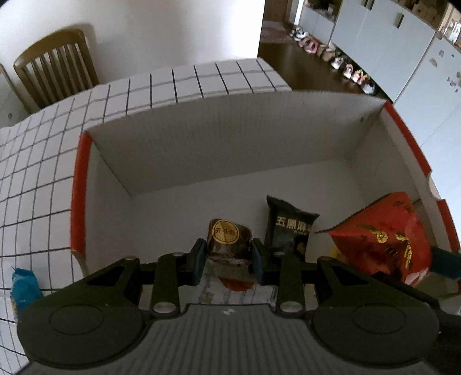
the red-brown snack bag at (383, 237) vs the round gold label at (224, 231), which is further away round gold label
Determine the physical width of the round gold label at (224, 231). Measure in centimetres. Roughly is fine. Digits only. 2
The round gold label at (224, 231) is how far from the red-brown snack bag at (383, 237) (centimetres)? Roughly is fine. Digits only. 11
